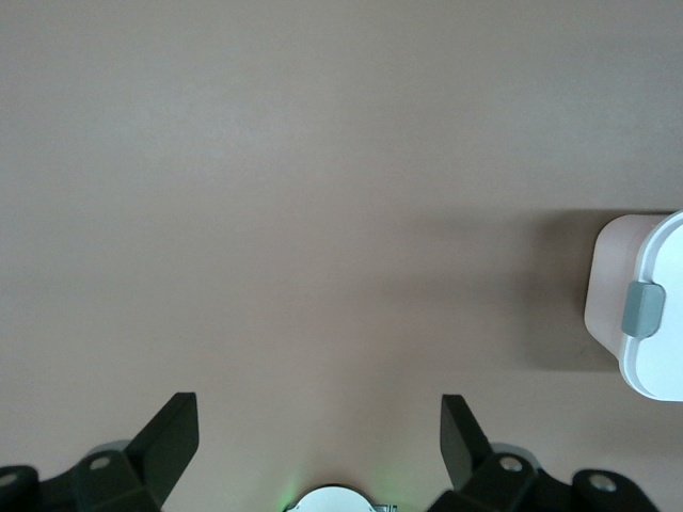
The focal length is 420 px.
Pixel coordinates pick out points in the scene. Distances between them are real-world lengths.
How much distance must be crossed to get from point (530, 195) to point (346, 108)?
11.55 inches

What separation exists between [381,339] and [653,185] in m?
0.457

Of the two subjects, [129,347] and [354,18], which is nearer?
[354,18]

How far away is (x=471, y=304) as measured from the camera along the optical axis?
2.084ft

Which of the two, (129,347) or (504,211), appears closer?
(504,211)

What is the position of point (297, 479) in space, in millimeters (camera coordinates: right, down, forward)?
(-82, 378, 710)

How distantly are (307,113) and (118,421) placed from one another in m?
0.588

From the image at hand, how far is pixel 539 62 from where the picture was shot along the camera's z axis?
55.7 cm

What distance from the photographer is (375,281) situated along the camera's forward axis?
62.8cm

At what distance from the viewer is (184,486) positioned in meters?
0.716

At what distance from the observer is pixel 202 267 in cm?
62.6

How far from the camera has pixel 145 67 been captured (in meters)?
0.564

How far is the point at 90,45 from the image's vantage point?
1.829ft

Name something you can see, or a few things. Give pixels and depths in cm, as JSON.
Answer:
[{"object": "box", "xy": [652, 310], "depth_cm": 46.6}]

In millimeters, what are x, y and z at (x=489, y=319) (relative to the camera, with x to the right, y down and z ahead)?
(224, 91, 640)

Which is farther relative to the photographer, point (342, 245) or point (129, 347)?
point (129, 347)

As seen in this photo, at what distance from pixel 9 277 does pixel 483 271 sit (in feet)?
2.390

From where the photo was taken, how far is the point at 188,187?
23.60 inches
